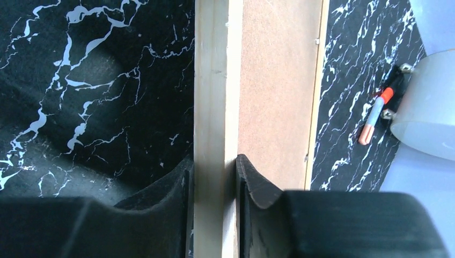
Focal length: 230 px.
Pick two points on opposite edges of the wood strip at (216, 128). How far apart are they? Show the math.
Real size ≈ 2.5 cm
Endpoints: (194, 128), (237, 129)
Size in the image = √((237 − 194)² + (129 − 128)²) = 43 px
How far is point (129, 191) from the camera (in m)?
0.275
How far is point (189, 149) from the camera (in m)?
0.308
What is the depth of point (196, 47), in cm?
12.6
